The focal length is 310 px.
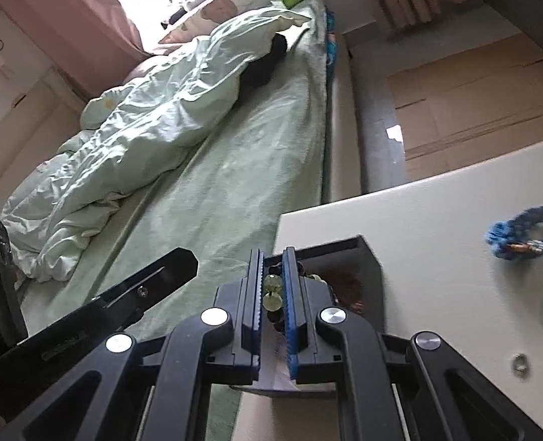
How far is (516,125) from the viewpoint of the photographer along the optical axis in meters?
0.68

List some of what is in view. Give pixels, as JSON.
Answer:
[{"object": "bead string", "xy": [273, 293]}]

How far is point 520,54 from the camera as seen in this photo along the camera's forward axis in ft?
2.50

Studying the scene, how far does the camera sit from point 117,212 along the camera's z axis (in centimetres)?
76.0

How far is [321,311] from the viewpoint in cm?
8.6

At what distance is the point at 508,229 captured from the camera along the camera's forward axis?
0.635ft

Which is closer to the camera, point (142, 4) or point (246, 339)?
point (246, 339)

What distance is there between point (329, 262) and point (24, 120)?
2.53m

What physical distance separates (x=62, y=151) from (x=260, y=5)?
1301 millimetres

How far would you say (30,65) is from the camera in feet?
5.62

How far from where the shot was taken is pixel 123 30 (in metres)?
1.45

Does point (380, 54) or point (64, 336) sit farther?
point (380, 54)

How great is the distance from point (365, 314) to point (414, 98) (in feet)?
3.57

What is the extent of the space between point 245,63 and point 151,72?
27.49 inches

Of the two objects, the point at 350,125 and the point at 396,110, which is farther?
the point at 396,110

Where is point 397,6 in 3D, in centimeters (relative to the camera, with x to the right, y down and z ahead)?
(62.3, -101.0, 113.6)

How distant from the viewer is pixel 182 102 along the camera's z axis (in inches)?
26.99

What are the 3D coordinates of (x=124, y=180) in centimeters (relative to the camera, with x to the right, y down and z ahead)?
(-37.8, -9.4, 72.4)
